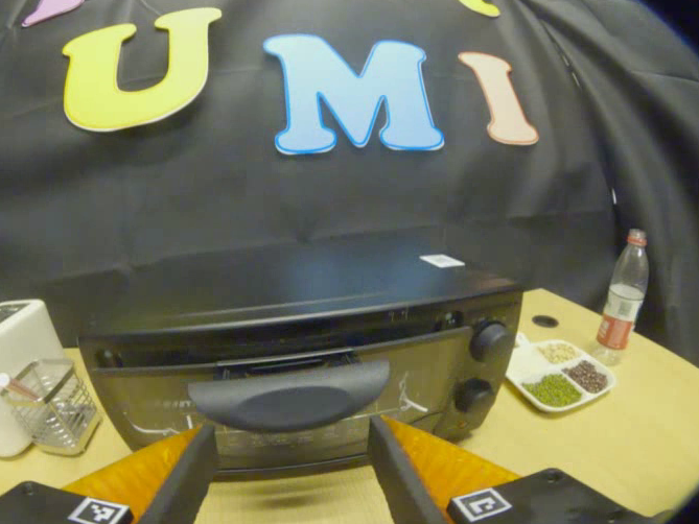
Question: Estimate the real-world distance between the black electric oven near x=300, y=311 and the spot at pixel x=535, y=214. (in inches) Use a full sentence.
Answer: The distance from the black electric oven near x=300, y=311 to the spot at pixel x=535, y=214 is 29.7 inches.

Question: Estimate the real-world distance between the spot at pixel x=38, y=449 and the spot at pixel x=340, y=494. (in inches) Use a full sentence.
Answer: The distance from the spot at pixel x=38, y=449 to the spot at pixel x=340, y=494 is 15.4 inches.

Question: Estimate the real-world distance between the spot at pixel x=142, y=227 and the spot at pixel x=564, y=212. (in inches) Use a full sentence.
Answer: The distance from the spot at pixel x=142, y=227 to the spot at pixel x=564, y=212 is 39.8 inches.

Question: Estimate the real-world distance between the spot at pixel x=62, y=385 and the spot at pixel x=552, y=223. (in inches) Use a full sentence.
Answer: The distance from the spot at pixel x=62, y=385 to the spot at pixel x=552, y=223 is 40.9 inches.

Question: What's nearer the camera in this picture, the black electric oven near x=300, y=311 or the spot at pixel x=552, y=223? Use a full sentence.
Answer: Between the black electric oven near x=300, y=311 and the spot at pixel x=552, y=223, the one more in the foreground is the black electric oven near x=300, y=311.

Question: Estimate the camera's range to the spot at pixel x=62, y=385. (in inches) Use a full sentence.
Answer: The photo places the spot at pixel x=62, y=385 at a depth of 9.4 inches.

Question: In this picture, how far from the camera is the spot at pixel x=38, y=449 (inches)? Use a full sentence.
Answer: The spot at pixel x=38, y=449 is at a depth of 8.5 inches.

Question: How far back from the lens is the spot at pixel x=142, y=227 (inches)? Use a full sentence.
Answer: The spot at pixel x=142, y=227 sits 20.2 inches from the camera.

